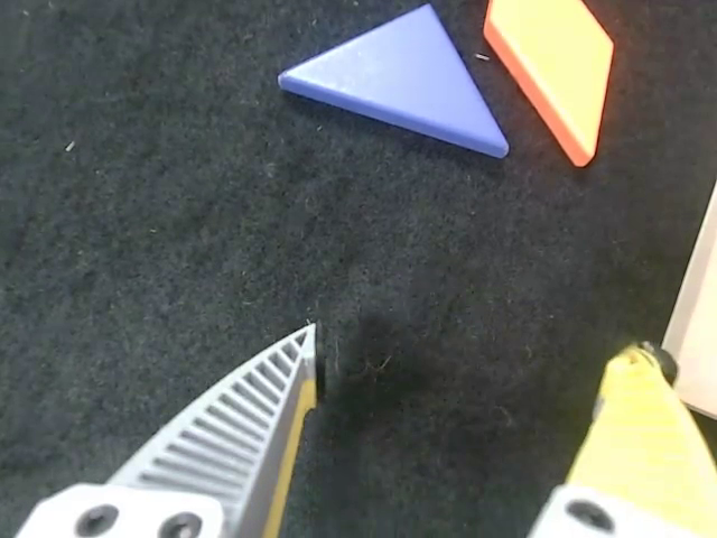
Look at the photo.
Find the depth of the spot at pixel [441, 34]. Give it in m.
Approximately 0.138 m.
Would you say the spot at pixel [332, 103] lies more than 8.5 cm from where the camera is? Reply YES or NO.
YES.
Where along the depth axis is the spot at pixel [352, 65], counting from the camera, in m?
Approximately 0.138 m.
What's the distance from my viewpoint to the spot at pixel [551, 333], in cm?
Approximately 13.6 cm.
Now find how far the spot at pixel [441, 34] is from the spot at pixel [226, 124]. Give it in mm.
Approximately 64 mm.
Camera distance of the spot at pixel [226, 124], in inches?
Approximately 5.8 in.
